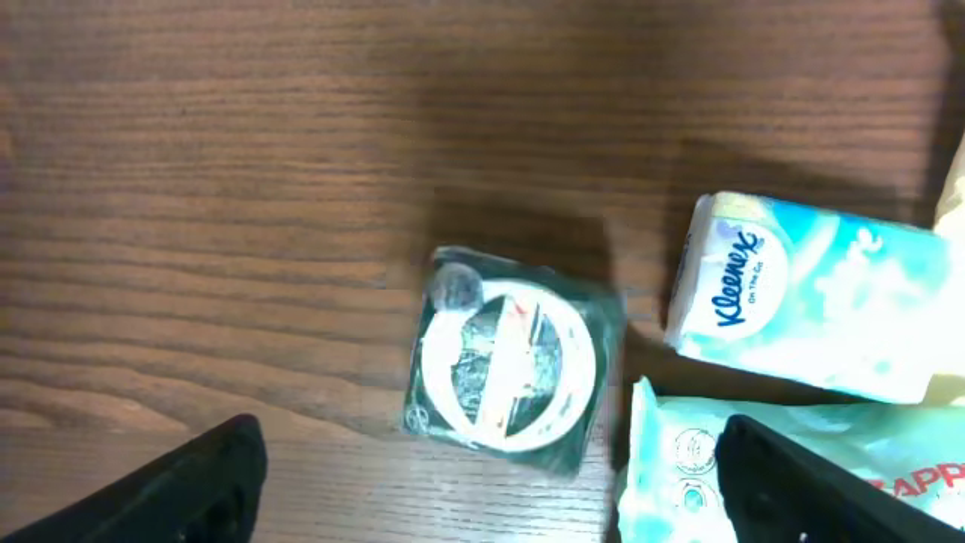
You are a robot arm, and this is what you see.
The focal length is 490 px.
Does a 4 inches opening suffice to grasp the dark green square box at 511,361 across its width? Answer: yes
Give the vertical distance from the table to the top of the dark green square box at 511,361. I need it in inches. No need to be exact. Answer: 1 inch
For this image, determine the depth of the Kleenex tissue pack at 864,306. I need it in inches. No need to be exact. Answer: 6 inches
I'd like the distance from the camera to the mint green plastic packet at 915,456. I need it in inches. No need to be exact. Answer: 5 inches
